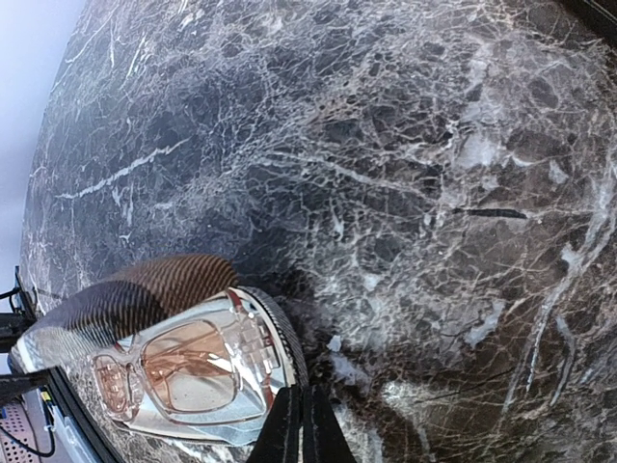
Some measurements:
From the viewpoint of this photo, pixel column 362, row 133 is 4.2 in away.
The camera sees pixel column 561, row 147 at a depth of 2.8 in.
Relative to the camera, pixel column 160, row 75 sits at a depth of 7.6 in.
